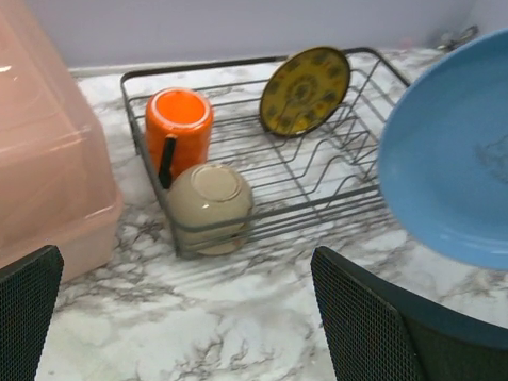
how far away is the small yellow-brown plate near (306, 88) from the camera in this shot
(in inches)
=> 24.1 in
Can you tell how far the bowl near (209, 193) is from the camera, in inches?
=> 17.9 in
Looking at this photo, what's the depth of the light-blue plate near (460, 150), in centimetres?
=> 33.0 cm
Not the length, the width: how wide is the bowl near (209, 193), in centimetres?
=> 9.1 cm
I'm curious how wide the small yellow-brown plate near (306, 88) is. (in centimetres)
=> 14.4 cm
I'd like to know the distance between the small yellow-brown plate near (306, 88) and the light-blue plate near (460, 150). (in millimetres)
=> 314 mm
